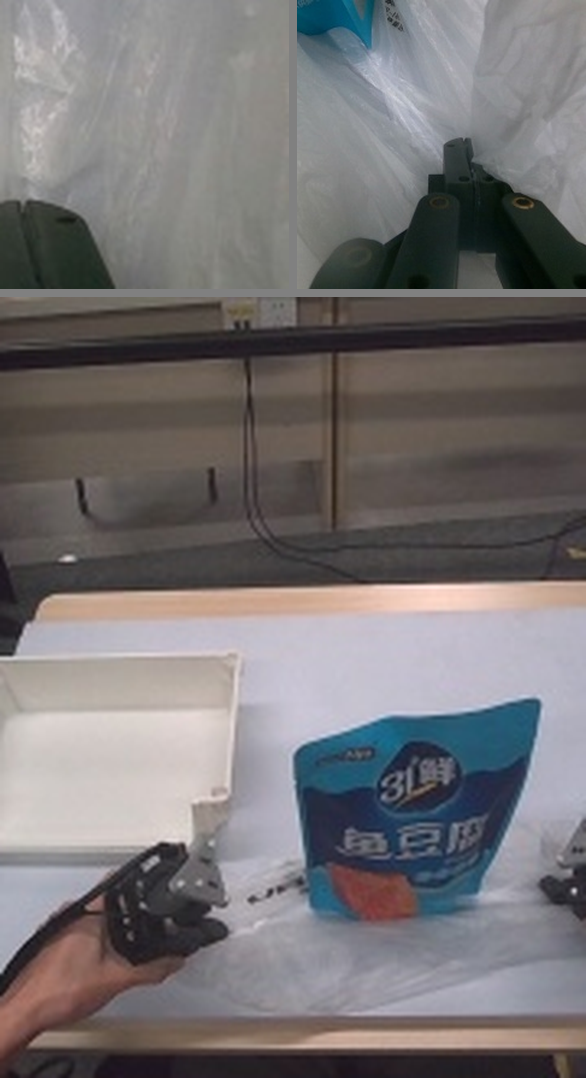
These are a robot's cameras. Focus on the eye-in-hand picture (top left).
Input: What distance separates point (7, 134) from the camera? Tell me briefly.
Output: The z-distance from the camera to point (7, 134) is 113 mm.
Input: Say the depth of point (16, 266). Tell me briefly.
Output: From the viewpoint of this photo, point (16, 266) is 86 mm away.
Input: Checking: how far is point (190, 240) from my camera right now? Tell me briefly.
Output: The estimated depth of point (190, 240) from the camera is 120 mm.
